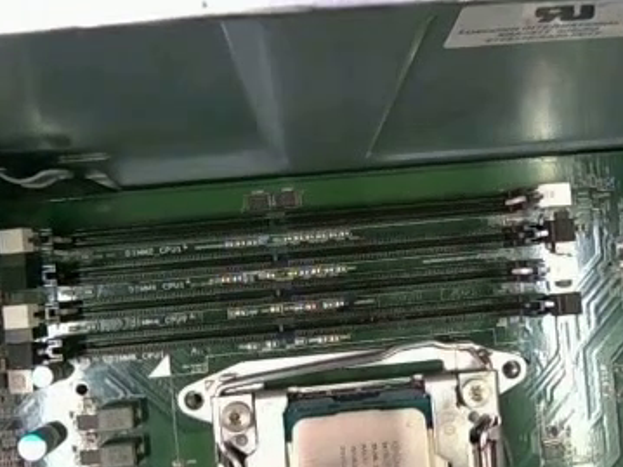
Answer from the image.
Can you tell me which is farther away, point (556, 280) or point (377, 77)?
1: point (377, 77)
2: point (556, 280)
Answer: 2
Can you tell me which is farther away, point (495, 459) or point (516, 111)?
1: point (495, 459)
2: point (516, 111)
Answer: 1
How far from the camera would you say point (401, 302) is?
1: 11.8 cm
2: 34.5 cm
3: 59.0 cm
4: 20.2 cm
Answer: 4
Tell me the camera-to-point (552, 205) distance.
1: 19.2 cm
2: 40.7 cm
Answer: 1
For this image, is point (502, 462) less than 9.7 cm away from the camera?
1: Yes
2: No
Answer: 2
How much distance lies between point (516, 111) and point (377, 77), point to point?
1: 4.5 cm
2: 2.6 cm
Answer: 1
